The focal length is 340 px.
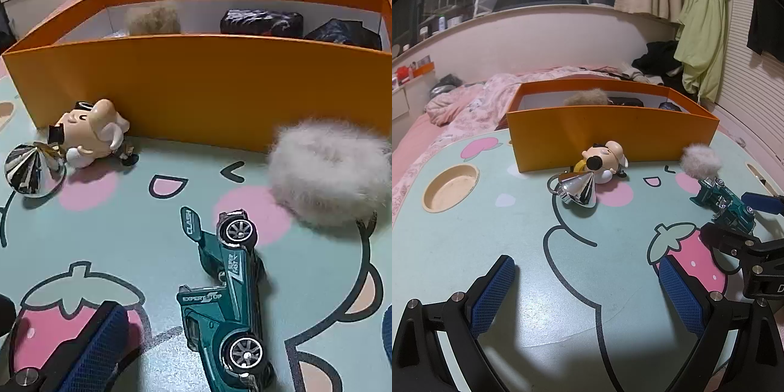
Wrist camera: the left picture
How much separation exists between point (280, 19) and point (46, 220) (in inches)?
7.63

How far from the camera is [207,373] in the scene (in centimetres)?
8.4

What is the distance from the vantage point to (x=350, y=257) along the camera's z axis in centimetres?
12.3

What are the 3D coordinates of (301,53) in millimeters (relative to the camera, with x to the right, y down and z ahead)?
(40, -58, 122)

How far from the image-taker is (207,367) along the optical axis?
8.5 cm

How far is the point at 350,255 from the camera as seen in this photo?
123mm

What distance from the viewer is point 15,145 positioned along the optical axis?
22.3 cm

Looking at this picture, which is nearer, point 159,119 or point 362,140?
point 362,140

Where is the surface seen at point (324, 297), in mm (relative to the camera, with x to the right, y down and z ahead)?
(47, 38, 114)

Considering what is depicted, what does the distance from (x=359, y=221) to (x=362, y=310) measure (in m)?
0.042

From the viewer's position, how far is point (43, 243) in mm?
154

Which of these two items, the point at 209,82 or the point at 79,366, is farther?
the point at 209,82

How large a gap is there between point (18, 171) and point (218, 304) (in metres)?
0.132

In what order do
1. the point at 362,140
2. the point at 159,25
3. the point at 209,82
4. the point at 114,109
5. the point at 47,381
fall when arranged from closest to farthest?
the point at 47,381
the point at 362,140
the point at 209,82
the point at 114,109
the point at 159,25

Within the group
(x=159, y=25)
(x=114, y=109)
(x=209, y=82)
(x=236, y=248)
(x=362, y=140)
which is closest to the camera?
(x=236, y=248)

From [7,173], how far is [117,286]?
0.310ft

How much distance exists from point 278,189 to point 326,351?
71 mm

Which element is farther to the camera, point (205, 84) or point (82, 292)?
point (205, 84)

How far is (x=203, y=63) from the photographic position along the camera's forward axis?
0.469 ft

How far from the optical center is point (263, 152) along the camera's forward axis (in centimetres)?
17.2

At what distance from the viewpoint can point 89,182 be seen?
0.178 m

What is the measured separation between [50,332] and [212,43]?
0.448 feet

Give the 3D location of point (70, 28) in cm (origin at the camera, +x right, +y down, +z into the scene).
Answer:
(-10.6, -13.4, 23.6)
